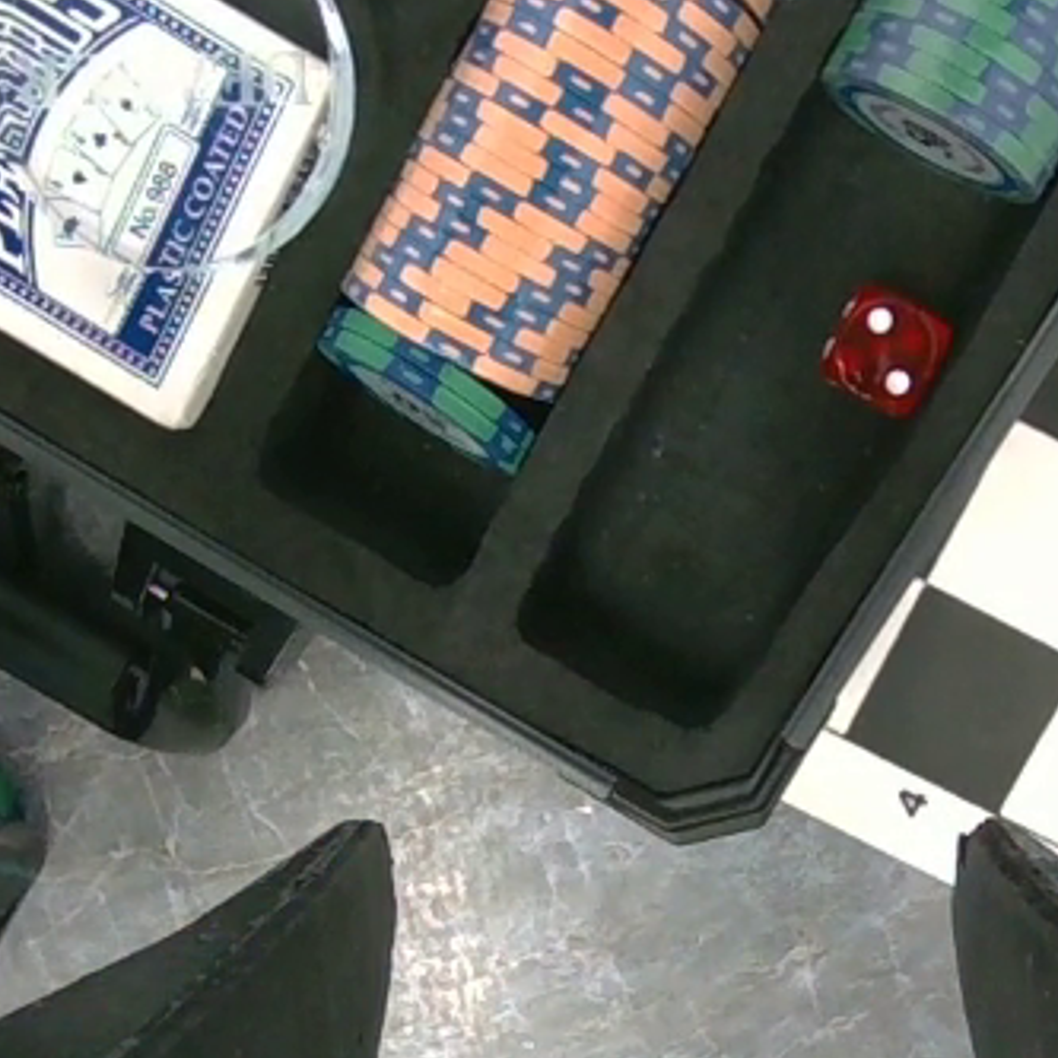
the red die at <894, 338> real width - 0.018 m.
camera-to-red die at <894, 338> distance - 0.233 m.
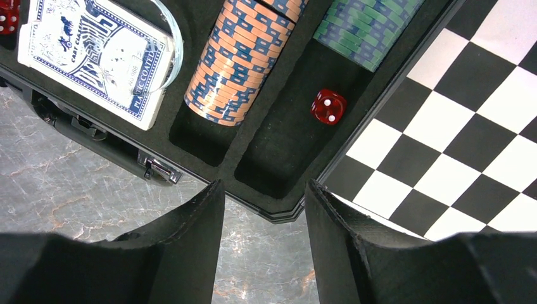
camera-to-checkered board at <435, 172> distance - 0.225 m.
